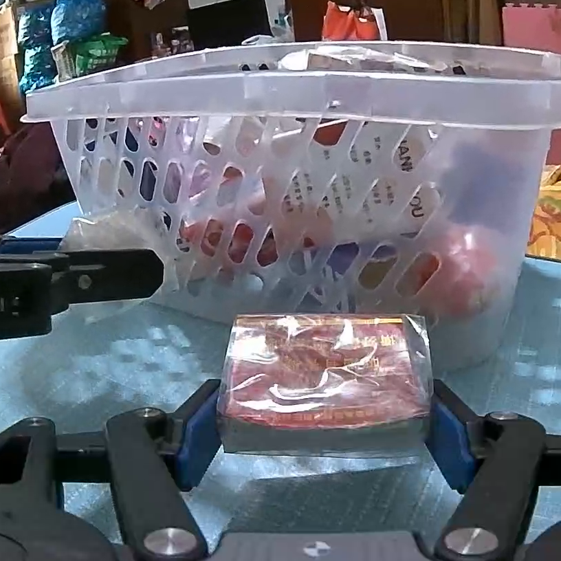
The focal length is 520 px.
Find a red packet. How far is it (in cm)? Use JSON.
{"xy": [324, 374], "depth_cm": 12.6}
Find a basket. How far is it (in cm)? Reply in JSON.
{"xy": [304, 99], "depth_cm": 16.8}
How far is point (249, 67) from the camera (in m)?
0.371
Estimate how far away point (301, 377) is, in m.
0.125
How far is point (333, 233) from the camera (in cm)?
20.8
